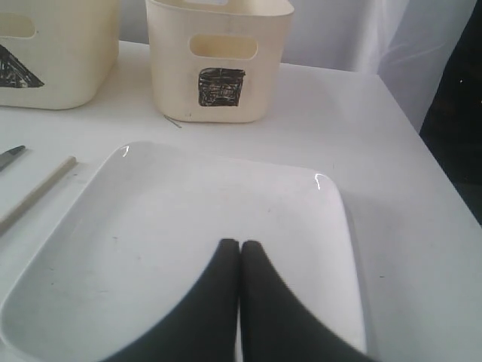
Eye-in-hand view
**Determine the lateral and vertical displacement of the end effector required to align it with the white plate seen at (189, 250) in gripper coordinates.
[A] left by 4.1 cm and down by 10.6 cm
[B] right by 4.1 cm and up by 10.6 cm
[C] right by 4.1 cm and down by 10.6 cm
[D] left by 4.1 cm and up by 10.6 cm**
A

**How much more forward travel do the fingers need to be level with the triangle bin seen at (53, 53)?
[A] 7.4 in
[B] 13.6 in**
B

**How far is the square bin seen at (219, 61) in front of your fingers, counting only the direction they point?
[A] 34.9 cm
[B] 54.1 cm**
A

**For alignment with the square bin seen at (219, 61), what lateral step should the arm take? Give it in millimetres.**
left by 19 mm

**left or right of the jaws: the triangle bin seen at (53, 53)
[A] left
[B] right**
A

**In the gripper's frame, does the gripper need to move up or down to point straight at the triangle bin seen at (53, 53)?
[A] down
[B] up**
B

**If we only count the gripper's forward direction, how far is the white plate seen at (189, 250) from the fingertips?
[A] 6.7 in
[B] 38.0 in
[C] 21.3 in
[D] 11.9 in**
A

